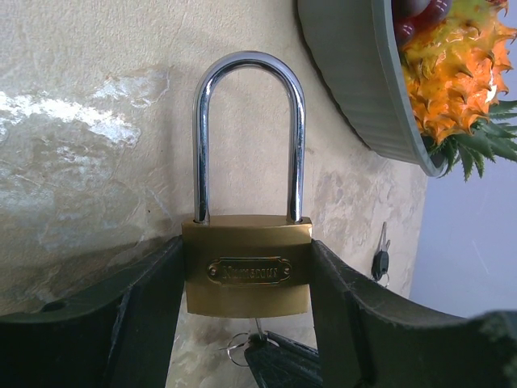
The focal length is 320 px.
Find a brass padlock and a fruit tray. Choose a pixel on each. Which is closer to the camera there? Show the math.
Brass padlock: pixel (248, 262), depth ≈ 13.7 cm
Fruit tray: pixel (349, 34), depth ≈ 16.9 cm
Compare the depths: 13.7 < 16.9
Closer: brass padlock
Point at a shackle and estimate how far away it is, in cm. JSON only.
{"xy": [241, 60], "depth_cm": 12.2}
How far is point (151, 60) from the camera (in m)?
0.127
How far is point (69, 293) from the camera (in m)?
0.116
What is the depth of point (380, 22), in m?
0.148
